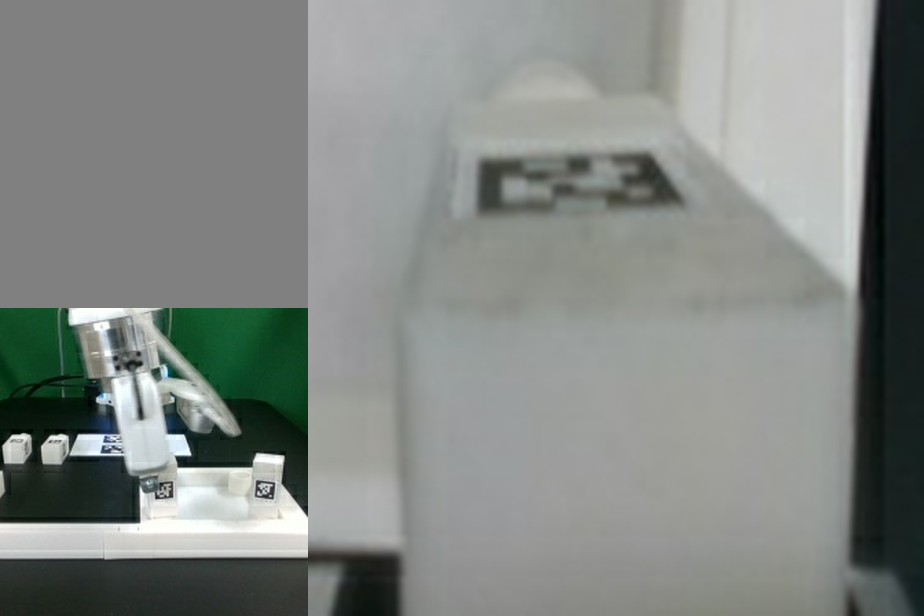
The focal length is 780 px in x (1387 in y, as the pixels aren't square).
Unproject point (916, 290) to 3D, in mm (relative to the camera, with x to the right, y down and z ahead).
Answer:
(55, -2, 153)

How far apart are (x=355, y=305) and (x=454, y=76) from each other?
31mm

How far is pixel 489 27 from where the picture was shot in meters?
0.138

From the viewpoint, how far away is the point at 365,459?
0.448ft

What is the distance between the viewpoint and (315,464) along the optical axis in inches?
5.28

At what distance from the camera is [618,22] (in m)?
0.139

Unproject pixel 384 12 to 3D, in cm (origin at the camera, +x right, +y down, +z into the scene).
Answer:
(-4.2, -3.0, 13.7)

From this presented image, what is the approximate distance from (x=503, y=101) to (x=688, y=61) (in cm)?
3.6

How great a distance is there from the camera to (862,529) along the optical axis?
15.7cm

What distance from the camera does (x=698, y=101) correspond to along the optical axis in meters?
0.119

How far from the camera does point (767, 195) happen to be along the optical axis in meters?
0.121

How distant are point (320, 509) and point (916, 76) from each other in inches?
4.48

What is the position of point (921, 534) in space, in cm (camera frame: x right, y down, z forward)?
(5.7, 2.4, 15.8)

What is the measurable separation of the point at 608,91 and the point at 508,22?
19 mm

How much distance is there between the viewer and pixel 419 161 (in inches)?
5.51

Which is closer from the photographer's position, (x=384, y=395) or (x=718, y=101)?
(x=718, y=101)

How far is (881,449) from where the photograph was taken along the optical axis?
15.6 centimetres
